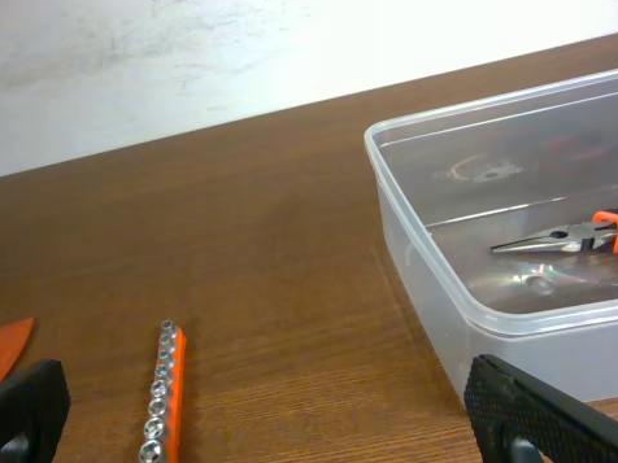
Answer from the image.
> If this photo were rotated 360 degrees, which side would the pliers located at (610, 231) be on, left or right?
right
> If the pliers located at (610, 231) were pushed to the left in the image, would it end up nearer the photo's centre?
yes
